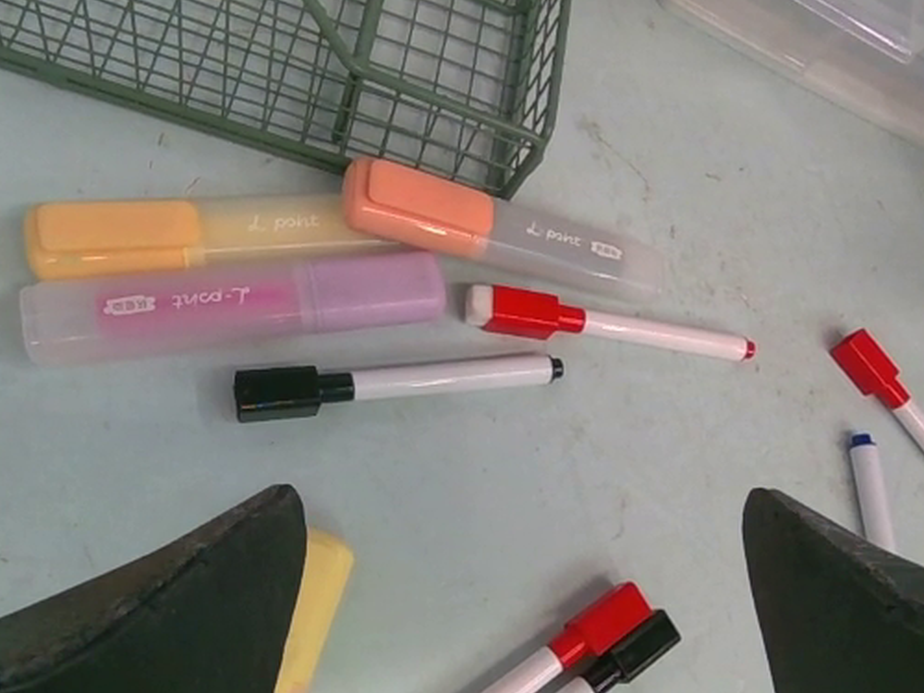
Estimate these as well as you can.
Am I right that the orange highlighter at (405, 207) is wider than 0.9 cm?

yep

Next: overall length of the yellow highlighter at (111, 237). Use cm. Roughly is fine. Use a full sentence.

Along its longest axis, the yellow highlighter at (111, 237) measures 9 cm.

The yellow highlighter at (111, 237) and the red-capped marker at (858, 352): distance (cm)? Roughly is fine. Use a full sentence.

The red-capped marker at (858, 352) lies at a distance from the yellow highlighter at (111, 237) of about 27 cm.

Report the depth value at the red-capped marker at (858, 352). Use cm. Roughly is fine. Use a full sentence.

By my estimate, the red-capped marker at (858, 352) is 31 cm from the camera.

Camera distance of the orange highlighter at (405, 207) (cm)? Roughly is fine. Use a full sentence.

The distance from the camera to the orange highlighter at (405, 207) is 24 cm.

